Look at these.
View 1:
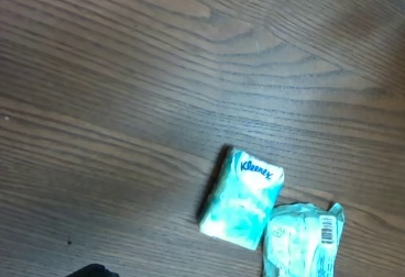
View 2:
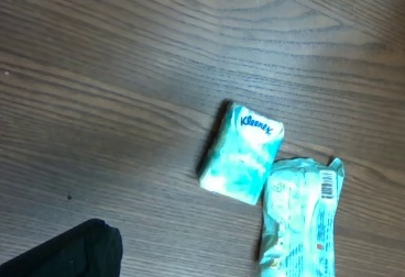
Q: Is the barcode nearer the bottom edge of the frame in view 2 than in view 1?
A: no
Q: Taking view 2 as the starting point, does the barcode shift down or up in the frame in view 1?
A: down
